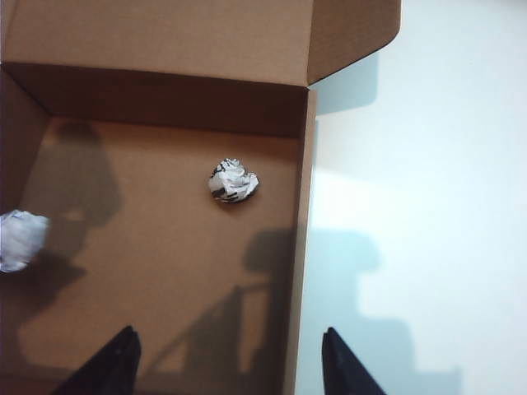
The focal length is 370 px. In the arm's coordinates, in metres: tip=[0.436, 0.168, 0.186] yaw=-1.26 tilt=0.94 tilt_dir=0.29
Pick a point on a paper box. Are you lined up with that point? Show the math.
Paper box: pixel (128, 95)
Spot straight below the gripper: (251, 347)
Offset right in the image ≈ -0.087 m
Offset up in the image ≈ 0.157 m
Image right, in the arm's axes = (cos(yaw), sin(yaw)) = (cos(-1.26), sin(-1.26)) = (0.306, -0.952)
Image up, in the arm's axes = (-sin(yaw), cos(yaw)) = (0.952, 0.306)
Move = offset right × image right + offset up × image up = -0.087 × (0.306, -0.952) + 0.157 × (0.952, 0.306) = (0.123, 0.131) m
New position = tip + move = (0.436, 0.168) + (0.123, 0.131) = (0.559, 0.299) m
Distance to move = √(0.123² + 0.131²) = 0.180 m
Lined up (within 0.02 m)? 0.180 ≥ 0.02, so no
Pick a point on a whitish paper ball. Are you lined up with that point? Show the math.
Whitish paper ball: pixel (231, 184)
Spot straight below the gripper: (251, 347)
Offset right in the image ≈ -0.015 m
Offset up in the image ≈ 0.098 m
Image right, in the arm's axes = (cos(yaw), sin(yaw)) = (cos(-1.26), sin(-1.26)) = (0.306, -0.952)
Image up, in the arm's axes = (-sin(yaw), cos(yaw)) = (0.952, 0.306)
Move = offset right × image right + offset up × image up = -0.015 × (0.306, -0.952) + 0.098 × (0.952, 0.306) = (0.089, 0.044) m
New position = tip + move = (0.436, 0.168) + (0.089, 0.044) = (0.525, 0.212) m
Distance to move = √(0.089² + 0.044²) = 0.099 m
Lined up (within 0.02 m)? 0.099 ≥ 0.02, so no
